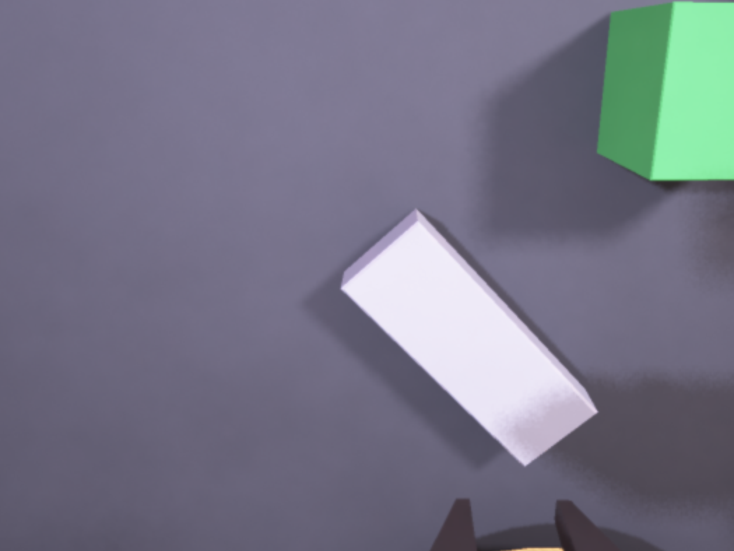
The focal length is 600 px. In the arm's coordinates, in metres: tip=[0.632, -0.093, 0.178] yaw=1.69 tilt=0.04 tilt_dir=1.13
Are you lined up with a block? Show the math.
Block: pixel (467, 339)
Going straight down, the gripper lands at: (458, 303)
Error right in the image ≈ 0.004 m
Error up in the image ≈ -0.015 m
Image right, in the arm's axes = (cos(yaw), sin(yaw)) = (cos(1.69), sin(1.69)) = (-0.119, 0.993)
Image up, in the arm's axes = (-sin(yaw), cos(yaw)) = (-0.993, -0.119)
Move = error right · image right + error up · image up = 0.004 · (-0.119, 0.993) + (-0.015) · (-0.993, -0.119) = (0.014, 0.006) m
Target = tip + move = (0.632, -0.093) + (0.014, 0.006) = (0.646, -0.087) m
Length of the move = √(0.014² + 0.006²) = 0.015 m
Lined up (within 0.02 m)? 0.015 < 0.02, so yes
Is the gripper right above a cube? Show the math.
Cube: pixel (719, 88)
Going straight down, the gripper lands at: (458, 303)
Error right in the image ≈ 0.069 m
Error up in the image ≈ 0.081 m
Image right, in the arm's axes = (cos(yaw), sin(yaw)) = (cos(1.69), sin(1.69)) = (-0.119, 0.993)
Image up, in the arm's axes = (-sin(yaw), cos(yaw)) = (-0.993, -0.119)
Move = error right · image right + error up · image up = 0.069 · (-0.119, 0.993) + 0.081 · (-0.993, -0.119) = (-0.089, 0.059) m
Target = tip + move = (0.632, -0.093) + (-0.089, 0.059) = (0.543, -0.034) m
Length of the move = √((-0.089)² + 0.059²) = 0.107 m
Lined up (within 0.02 m)? 0.107 ≥ 0.02, so no
